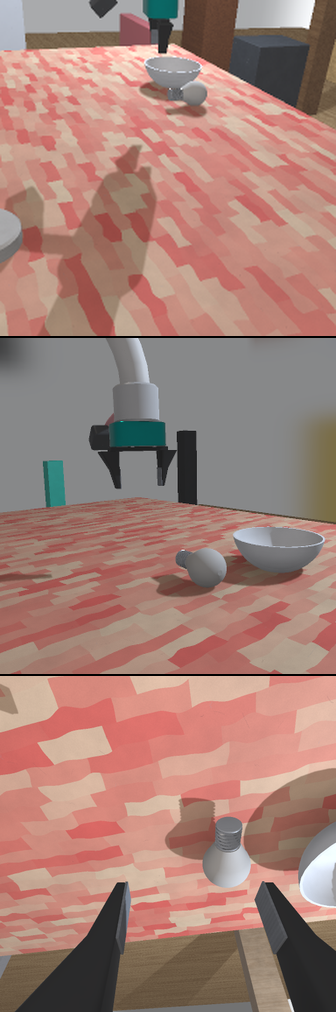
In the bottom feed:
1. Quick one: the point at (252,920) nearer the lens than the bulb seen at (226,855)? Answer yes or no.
No
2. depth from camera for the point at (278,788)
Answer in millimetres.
Close to 224 mm.
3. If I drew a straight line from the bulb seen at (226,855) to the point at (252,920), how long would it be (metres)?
Around 0.225 m.
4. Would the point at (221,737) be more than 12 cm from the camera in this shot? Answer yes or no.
Yes
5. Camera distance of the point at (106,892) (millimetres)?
The camera is 337 mm from the point at (106,892).
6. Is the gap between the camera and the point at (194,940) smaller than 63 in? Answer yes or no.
No
